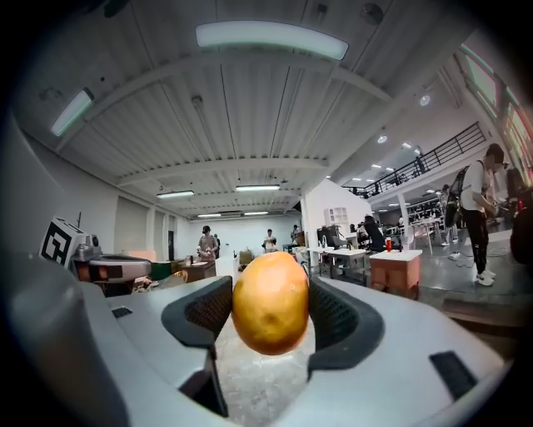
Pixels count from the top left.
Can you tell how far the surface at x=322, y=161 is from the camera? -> The camera is 283 cm from the surface at x=322, y=161.
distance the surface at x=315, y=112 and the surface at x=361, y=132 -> 94 cm
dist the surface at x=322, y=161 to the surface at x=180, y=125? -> I get 302 cm.
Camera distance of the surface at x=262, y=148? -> Looks like 234 cm.
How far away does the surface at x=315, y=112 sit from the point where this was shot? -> It's 152 cm away.
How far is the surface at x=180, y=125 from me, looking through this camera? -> Estimated at 145 cm.
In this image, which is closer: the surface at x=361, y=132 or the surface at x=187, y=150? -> It's the surface at x=361, y=132.
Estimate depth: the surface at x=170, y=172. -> The camera is 237 cm from the surface at x=170, y=172.
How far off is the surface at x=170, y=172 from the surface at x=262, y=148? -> Looks like 214 cm.
